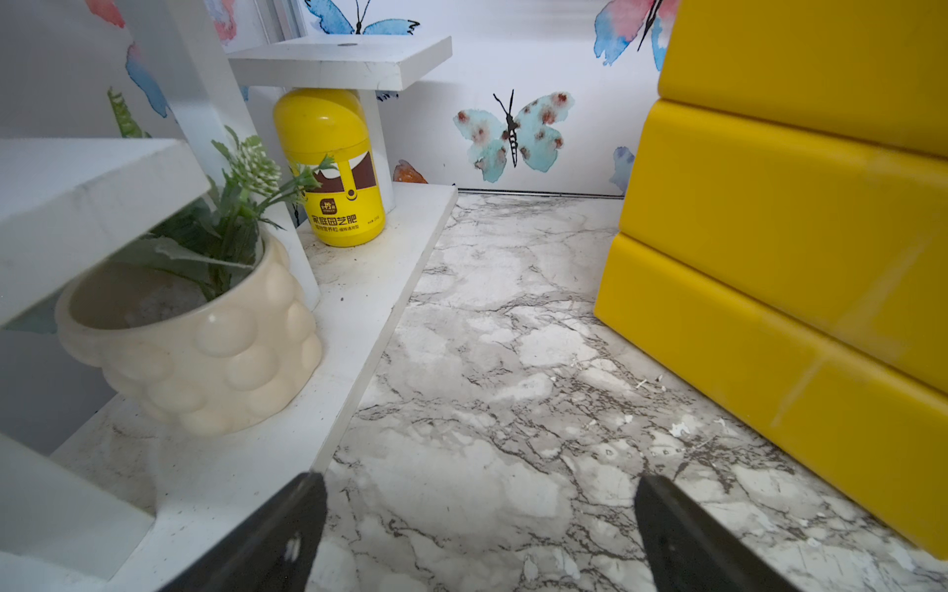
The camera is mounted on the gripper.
Aligning the TCP with the yellow bottle requires a shift to the left.
Aligning the TCP with the potted plant requires a shift to the left.
Aligning the TCP with the yellow drawer at pixel column 811, row 218 requires a shift to the right.
Aligning the TCP with the cream bobbled plant pot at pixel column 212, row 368 requires a shift to the left.
The forward offset of the yellow drawer at pixel column 811, row 218 from the gripper's fingertips along the gripper's axis is 0.077 m.
